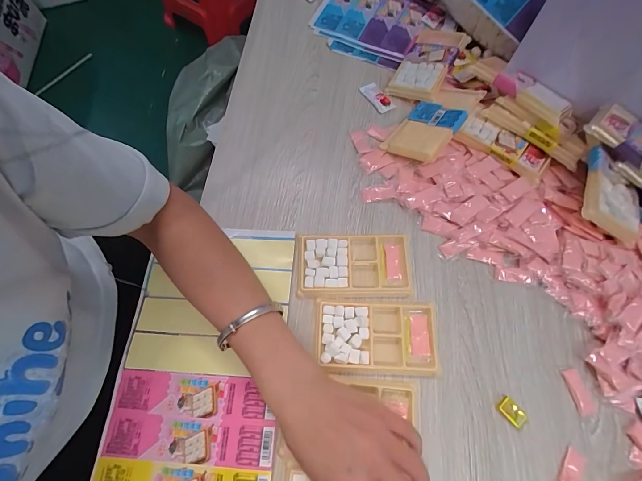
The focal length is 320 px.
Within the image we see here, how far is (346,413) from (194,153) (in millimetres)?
954

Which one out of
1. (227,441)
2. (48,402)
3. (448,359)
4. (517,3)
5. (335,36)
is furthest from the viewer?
(335,36)

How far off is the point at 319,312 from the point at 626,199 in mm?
387

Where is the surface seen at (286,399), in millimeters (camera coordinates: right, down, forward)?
(-28, 131, 266)

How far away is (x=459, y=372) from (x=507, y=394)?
52 millimetres

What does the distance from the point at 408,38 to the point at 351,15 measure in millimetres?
108

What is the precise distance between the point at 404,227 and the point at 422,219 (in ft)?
0.08

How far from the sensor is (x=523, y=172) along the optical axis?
42.6 centimetres

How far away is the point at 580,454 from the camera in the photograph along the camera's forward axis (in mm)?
325

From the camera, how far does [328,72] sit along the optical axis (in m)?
0.52

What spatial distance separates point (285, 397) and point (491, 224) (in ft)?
1.02

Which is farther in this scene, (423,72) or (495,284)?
(423,72)

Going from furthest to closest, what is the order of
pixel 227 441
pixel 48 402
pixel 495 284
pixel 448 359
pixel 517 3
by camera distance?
pixel 517 3 → pixel 495 284 → pixel 448 359 → pixel 227 441 → pixel 48 402

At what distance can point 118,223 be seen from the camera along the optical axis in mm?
264

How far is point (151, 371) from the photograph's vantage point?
346 mm

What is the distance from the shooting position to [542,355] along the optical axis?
1.178 feet

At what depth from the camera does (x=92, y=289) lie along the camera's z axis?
1.206 feet

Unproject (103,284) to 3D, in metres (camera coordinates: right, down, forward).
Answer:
(-0.254, 0.051, 0.379)

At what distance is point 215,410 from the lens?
33.1 cm

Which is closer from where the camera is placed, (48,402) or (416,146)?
(48,402)

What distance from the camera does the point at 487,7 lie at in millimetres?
492

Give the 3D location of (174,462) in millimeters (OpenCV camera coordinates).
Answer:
(-143, 218, 317)

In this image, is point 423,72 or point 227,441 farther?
point 423,72
